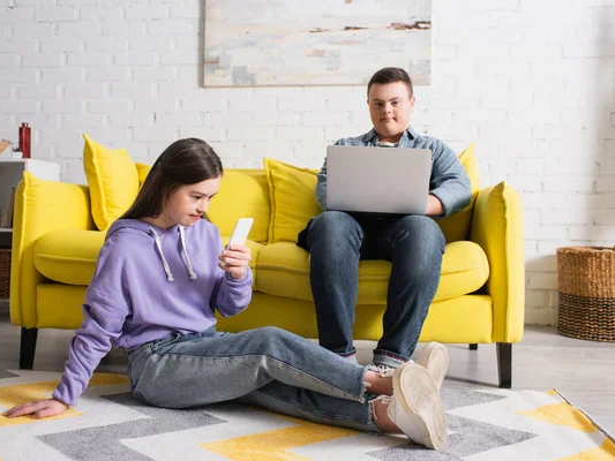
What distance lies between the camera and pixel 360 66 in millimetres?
3581

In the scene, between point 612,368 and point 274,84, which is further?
point 274,84

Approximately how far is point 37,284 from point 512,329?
1.52m

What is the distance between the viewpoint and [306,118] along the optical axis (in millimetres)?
3649

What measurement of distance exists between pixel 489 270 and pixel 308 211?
2.71ft

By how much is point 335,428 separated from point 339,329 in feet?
1.24

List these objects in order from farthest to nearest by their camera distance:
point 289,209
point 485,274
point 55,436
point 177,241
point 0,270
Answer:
point 0,270, point 289,209, point 485,274, point 177,241, point 55,436

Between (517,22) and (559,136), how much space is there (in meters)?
0.59

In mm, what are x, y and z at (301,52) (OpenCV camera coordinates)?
(-29, -885, 3607)

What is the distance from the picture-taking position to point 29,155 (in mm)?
3640

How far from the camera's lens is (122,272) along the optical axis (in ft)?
5.66

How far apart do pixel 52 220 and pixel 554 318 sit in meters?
2.39

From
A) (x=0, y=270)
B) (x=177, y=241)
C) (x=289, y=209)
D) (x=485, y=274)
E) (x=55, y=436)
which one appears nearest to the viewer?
(x=55, y=436)

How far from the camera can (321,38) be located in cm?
359

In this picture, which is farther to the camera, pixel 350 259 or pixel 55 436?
pixel 350 259

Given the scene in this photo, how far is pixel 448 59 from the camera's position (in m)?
3.57

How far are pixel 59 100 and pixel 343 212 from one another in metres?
2.24

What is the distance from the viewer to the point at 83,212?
2730mm

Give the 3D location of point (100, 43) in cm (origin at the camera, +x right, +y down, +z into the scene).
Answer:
(-108, -98, 377)

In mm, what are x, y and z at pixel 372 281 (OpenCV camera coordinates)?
(191, 152, 2153)

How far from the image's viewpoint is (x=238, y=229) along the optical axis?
65.9 inches

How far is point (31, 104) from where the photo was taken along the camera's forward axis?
3.84 m

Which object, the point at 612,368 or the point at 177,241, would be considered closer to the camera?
the point at 177,241
